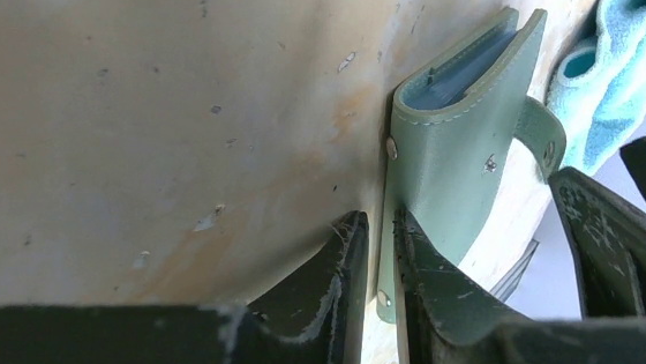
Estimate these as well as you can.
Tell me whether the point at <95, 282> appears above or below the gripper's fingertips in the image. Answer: below
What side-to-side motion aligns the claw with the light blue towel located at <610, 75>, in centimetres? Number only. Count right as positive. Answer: +14.3
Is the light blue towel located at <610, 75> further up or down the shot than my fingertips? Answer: up
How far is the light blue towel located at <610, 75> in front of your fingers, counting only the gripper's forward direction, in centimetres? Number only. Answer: 15.2
